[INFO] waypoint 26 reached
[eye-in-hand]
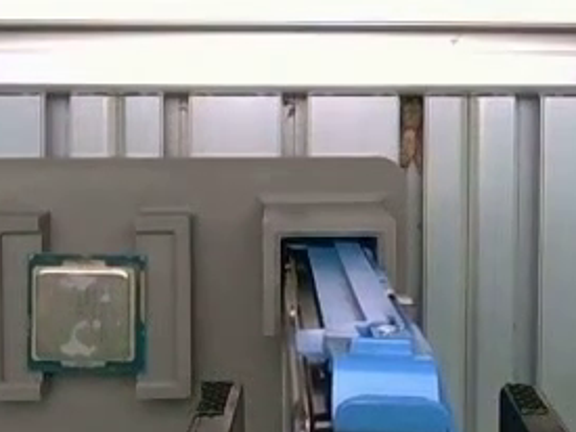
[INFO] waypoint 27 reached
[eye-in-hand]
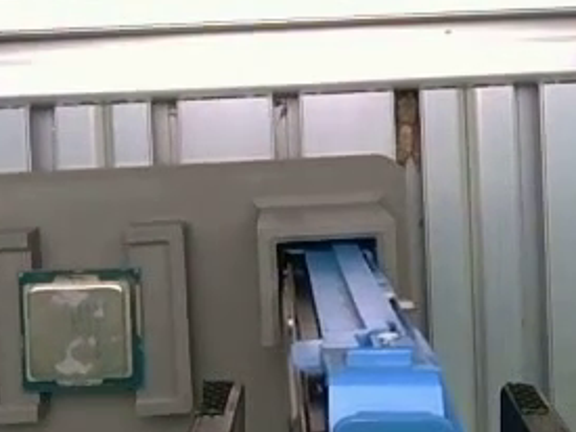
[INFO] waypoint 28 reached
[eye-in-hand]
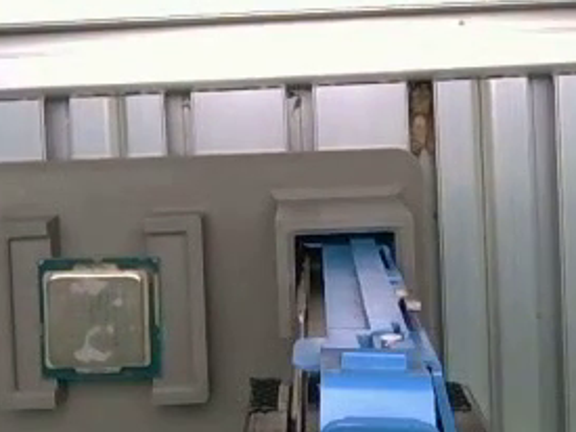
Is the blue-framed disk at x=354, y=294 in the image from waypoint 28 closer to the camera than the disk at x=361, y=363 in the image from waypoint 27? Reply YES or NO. NO.
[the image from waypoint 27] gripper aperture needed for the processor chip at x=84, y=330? Approximately 36 mm.
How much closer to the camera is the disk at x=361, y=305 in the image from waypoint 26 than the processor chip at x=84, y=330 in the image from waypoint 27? 80 mm.
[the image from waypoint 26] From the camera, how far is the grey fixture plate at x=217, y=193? Approximately 273 mm.
